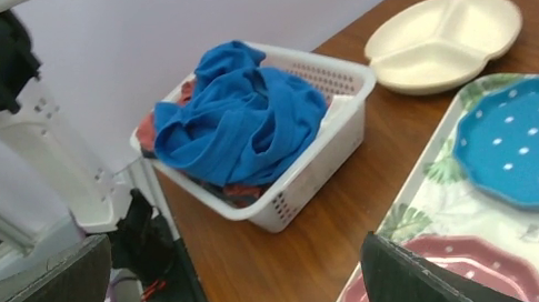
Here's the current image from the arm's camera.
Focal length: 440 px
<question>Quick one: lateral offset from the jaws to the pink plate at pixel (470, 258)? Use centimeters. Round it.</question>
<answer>right: 23 centimeters</answer>
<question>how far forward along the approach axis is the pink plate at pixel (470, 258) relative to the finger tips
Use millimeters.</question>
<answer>roughly 143 millimeters</answer>
